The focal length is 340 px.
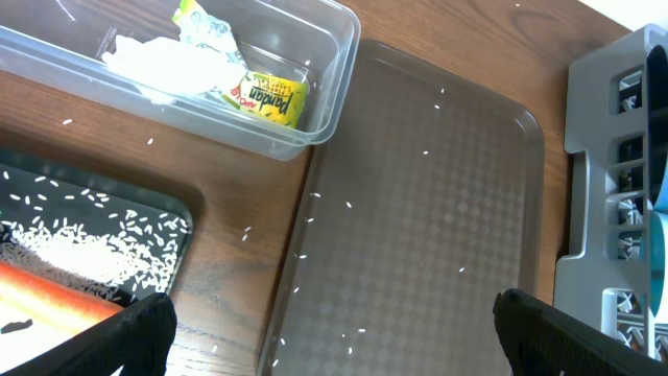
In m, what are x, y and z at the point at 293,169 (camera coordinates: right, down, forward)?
(-0.044, -0.019, 0.350)

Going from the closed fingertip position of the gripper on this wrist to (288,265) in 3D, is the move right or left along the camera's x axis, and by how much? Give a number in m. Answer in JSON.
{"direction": "left", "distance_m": 0.046}

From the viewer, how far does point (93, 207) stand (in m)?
0.286

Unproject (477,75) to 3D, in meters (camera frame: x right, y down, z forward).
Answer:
(0.191, -0.153, 0.459)

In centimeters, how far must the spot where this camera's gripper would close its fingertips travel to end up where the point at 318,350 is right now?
25.6

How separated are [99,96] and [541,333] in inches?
13.77

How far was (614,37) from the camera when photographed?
57.2 centimetres

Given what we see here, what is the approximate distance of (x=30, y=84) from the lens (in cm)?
29.3

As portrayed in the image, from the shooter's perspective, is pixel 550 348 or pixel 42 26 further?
pixel 42 26

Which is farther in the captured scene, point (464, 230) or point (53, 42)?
point (464, 230)

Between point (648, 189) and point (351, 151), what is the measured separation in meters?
0.327

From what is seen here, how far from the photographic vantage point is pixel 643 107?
1.314 feet

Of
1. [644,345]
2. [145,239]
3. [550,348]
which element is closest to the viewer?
[550,348]

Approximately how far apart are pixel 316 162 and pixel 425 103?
0.163 metres

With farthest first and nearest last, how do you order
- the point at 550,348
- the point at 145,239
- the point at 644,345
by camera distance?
the point at 644,345 > the point at 145,239 > the point at 550,348

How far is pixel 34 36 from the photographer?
30.2 cm

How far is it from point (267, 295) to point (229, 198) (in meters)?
0.098

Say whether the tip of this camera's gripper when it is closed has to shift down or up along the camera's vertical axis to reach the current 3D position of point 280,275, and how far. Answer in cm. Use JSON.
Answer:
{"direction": "down", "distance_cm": 4.9}

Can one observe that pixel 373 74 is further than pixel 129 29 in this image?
Yes

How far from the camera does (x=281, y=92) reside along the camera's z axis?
348mm

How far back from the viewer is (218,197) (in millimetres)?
321

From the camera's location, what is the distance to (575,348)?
0.065 m

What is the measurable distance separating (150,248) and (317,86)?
22.4 cm

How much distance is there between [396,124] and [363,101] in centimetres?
4.6

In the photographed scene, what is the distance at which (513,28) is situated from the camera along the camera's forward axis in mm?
500

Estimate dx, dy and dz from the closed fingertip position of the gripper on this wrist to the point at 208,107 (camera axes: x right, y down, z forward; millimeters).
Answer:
(-93, -93, 151)

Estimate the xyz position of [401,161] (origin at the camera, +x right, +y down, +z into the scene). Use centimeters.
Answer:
(7.4, -3.1, 39.1)
